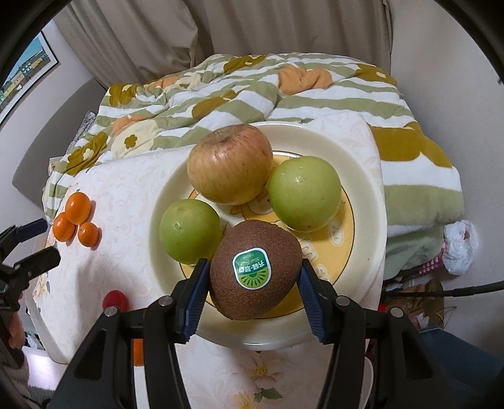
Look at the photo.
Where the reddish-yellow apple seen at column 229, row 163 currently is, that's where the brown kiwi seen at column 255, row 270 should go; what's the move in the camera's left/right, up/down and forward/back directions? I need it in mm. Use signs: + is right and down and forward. (-17, -62, 35)
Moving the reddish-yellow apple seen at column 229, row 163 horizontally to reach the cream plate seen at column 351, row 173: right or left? right
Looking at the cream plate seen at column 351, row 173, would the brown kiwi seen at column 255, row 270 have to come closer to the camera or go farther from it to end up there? farther
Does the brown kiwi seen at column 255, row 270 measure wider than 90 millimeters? No
